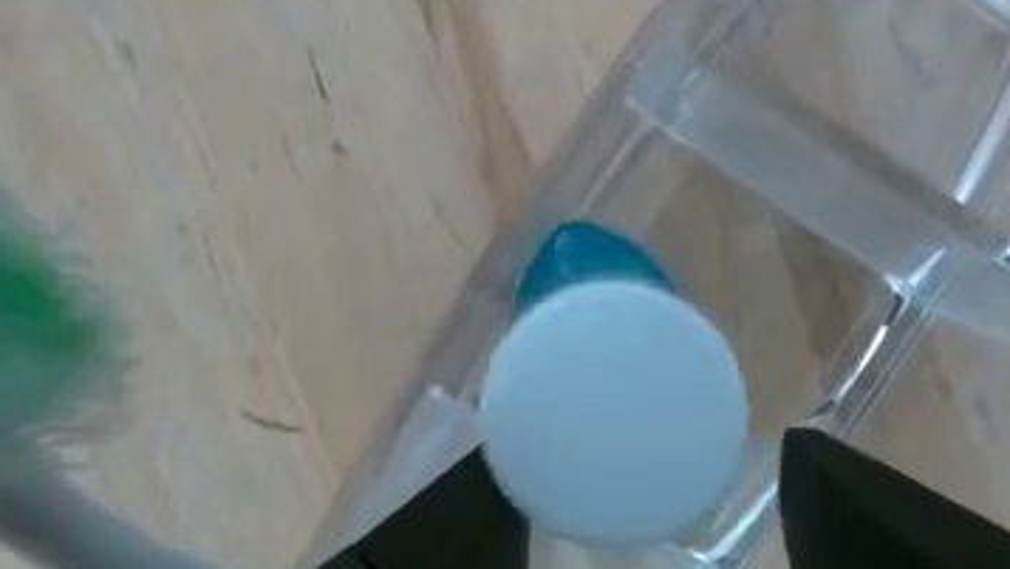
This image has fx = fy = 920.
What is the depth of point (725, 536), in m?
0.180
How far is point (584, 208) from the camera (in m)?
0.172
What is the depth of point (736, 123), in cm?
16.9
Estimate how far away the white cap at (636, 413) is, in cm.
8.0
